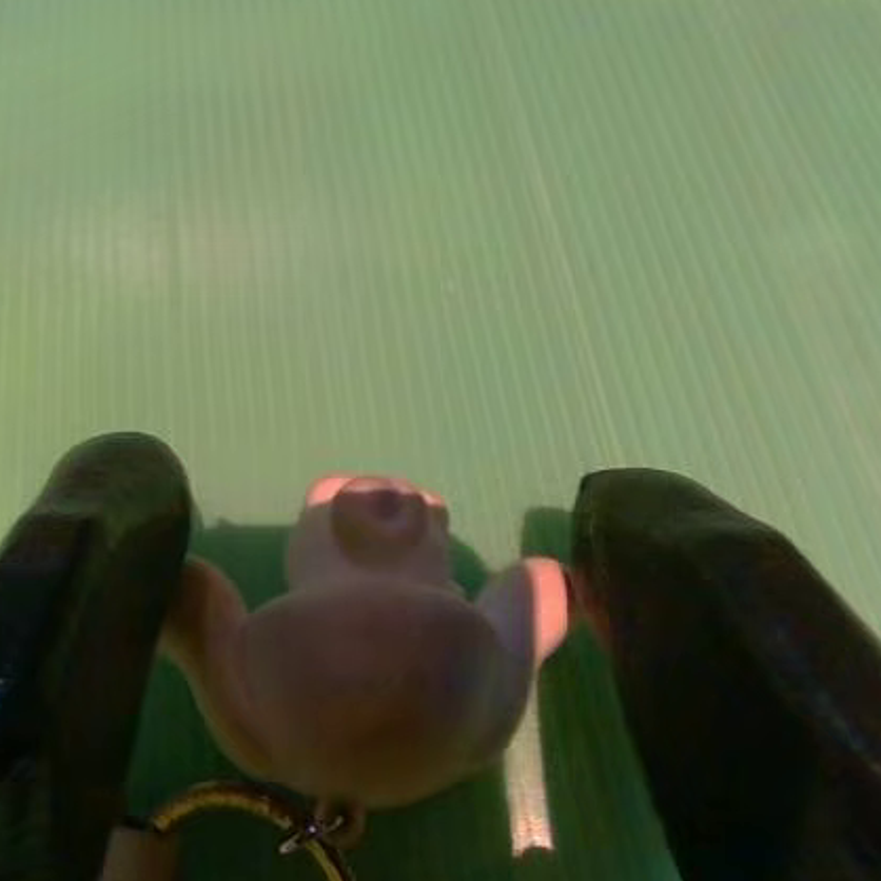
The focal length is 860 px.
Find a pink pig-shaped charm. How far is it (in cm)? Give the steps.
Location: (359, 667)
Opposite edges: (197, 562), (518, 722)
Apparent size = √((518 − 197)² + (722 − 562)²) = 359 px
Physical size ≈ 4.0 cm
Distance = focal length × physical size ÷ apparent size = 860 × 4.0 ÷ 359 = 9.6 cm
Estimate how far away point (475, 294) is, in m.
0.13
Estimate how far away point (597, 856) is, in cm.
9.6
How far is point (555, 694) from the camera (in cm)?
10.4
